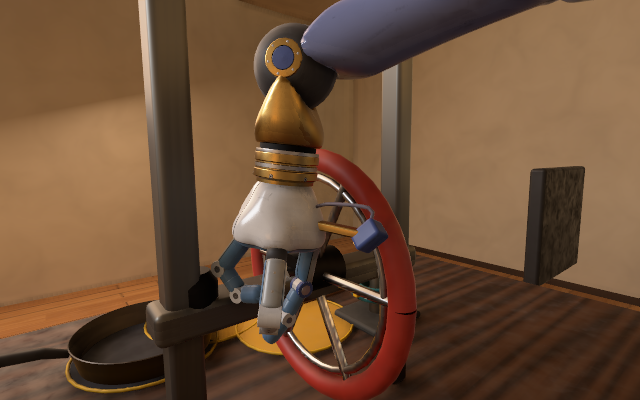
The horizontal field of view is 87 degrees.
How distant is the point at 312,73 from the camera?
0.893 feet

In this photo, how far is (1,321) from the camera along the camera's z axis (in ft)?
7.787

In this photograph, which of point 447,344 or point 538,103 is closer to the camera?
point 447,344

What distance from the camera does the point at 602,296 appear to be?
2679 millimetres

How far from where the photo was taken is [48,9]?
2628mm

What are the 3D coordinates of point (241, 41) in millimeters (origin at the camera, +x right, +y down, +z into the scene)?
(-847, -1710, 3617)

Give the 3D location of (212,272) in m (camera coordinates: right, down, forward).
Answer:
(-0.113, 0.076, 0.353)

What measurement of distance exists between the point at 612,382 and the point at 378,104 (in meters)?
4.090

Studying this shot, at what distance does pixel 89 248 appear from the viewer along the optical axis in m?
2.934

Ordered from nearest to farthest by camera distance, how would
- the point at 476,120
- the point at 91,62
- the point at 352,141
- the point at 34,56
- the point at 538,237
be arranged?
the point at 538,237 < the point at 34,56 < the point at 91,62 < the point at 476,120 < the point at 352,141

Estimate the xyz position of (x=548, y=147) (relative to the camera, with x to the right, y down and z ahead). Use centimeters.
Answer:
(197.2, -45.3, 289.3)

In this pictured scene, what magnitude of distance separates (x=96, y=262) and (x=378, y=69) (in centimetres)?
344.0

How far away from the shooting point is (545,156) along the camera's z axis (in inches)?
114.82

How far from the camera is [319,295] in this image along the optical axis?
432mm

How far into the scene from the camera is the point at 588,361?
62.5cm

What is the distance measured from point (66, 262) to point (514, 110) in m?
4.169

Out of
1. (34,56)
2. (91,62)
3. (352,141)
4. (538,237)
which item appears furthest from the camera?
(352,141)

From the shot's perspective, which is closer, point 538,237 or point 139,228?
point 538,237

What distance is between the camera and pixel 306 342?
68.8cm

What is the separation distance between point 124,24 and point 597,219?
14.071ft

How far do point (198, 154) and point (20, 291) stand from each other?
1824 mm

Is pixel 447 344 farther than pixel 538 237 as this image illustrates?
No

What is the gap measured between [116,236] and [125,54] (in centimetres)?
162.9
